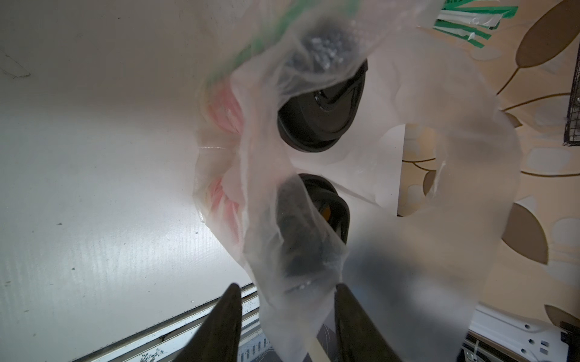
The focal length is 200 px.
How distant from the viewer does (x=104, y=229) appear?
210 millimetres

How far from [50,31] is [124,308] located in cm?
26.3

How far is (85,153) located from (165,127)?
2.88 inches

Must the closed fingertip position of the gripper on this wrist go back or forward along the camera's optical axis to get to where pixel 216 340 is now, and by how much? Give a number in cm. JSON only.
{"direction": "back", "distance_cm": 3.1}

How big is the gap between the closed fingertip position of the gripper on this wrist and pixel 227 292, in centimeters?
2.8

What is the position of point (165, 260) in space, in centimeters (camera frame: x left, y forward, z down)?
(15.2, 25.0, 9.3)

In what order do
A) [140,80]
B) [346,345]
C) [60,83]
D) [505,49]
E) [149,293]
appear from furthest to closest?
1. [505,49]
2. [149,293]
3. [140,80]
4. [60,83]
5. [346,345]

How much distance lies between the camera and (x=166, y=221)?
24.6 centimetres

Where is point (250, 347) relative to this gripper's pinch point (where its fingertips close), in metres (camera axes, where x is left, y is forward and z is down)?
(0.065, 0.248, 0.217)

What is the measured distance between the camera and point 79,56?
184 mm

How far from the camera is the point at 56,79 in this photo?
177mm

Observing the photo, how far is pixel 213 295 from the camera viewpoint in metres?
0.296

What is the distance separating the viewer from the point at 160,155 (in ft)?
0.766

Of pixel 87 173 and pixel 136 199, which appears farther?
pixel 136 199

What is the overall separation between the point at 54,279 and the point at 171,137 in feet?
0.545

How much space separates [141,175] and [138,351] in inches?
7.85

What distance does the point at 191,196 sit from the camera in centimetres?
26.0

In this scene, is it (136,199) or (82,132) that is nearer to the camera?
(82,132)

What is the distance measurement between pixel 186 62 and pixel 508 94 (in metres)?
0.734

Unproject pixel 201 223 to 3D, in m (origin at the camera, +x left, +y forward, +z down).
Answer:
(0.117, 0.273, 0.054)

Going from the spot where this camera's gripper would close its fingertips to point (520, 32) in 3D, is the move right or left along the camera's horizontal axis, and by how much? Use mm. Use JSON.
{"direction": "right", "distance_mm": 558}

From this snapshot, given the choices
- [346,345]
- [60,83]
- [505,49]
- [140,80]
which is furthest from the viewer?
[505,49]

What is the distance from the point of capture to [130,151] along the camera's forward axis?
0.708 feet

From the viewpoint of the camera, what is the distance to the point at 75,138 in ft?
0.620

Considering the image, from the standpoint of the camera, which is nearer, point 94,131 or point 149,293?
point 94,131

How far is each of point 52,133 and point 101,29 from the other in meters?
0.101

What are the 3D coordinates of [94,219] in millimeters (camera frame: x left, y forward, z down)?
(196, 204, 37)
